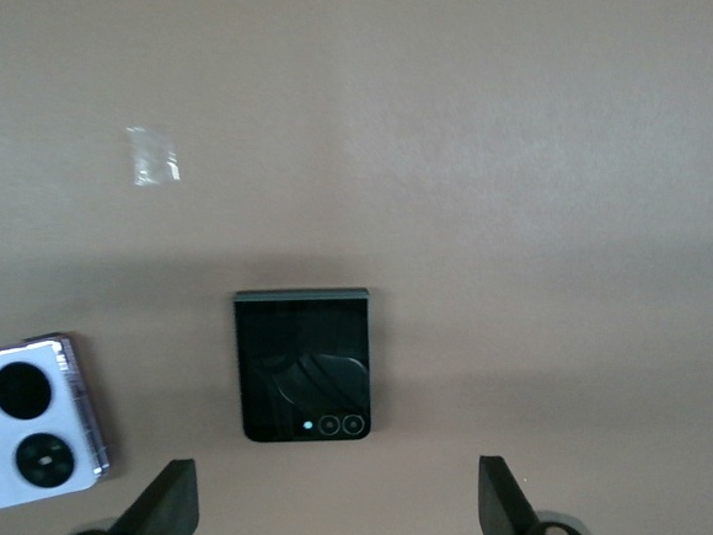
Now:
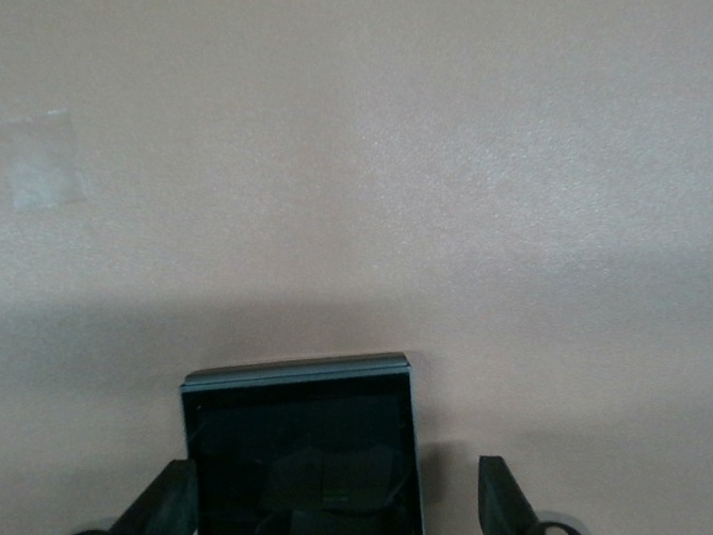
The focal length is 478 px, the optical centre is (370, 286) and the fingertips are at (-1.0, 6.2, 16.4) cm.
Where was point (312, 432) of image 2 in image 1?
[309, 328]
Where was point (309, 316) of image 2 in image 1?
[310, 262]
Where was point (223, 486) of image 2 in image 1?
[256, 355]
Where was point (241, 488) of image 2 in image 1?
[267, 357]
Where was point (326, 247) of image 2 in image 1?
[324, 220]
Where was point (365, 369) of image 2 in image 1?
[341, 295]
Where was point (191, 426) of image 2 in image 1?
[239, 320]
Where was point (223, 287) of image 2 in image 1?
[259, 240]
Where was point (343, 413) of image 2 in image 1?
[328, 319]
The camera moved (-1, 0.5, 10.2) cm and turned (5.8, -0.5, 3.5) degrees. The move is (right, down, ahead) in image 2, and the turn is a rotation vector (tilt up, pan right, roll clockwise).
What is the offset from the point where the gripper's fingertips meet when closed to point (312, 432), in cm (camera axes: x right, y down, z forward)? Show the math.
Same point in image 1: (309, 328)
Lens distortion: small
Without the rotation = (309, 328) rotated by (-5.8, 0.5, -3.5) degrees = (317, 381)
Parallax in y = 381 − 432 = -51 px
Pixels from centre = 381 − 286 = 95 px
Depth = (focal length × move down − pixels from centre × move ahead) ÷ parallax = (478 × 0.5 − 95 × 10.2) ÷ (-51) = (239 − 969) ÷ (-51) = -730 ÷ (-51) = 14.3 cm
Right of the camera = (x − centre x) × depth ÷ focal length = (312 − 370) × 14.3 ÷ 478 = -1.7 cm
Down from the camera = (y − centre y) × depth ÷ focal length = (432 − 286) × 14.3 ÷ 478 = 4.4 cm
From the fingertips = (right, down, depth) − fingertips = (-1.7, 4.4, 14.3) − (-1.0, 6.2, 16.4) = (-0.7, -1.8, -2.1) cm
Would the fingertips close on that exact spot? no
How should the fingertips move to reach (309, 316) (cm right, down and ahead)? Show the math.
Same point in image 1: (310, 262)
Lens distortion: small
Without the rotation = (310, 262) rotated by (-5.8, 0.5, -3.5) degrees = (314, 314)
Parallax in x = 314 − 309 = 5 px, too small to triangulate
Estimated depth ≈ 16.1 cm
Right of the camera = (x − centre x) × depth ÷ focal length = (309 − 370) × 16.1 ÷ 478 = -2.1 cm
Down from the camera = (y − centre y) × depth ÷ focal length = (316 − 286) × 16.1 ÷ 478 = 1.0 cm
From the fingertips = (right, down, depth) − fingertips = (-2.1, 1.0, 16.1) − (-1.0, 6.2, 16.4) = (-1.1, -5.2, -0.3) cm
Would the fingertips close on that exact spot? no
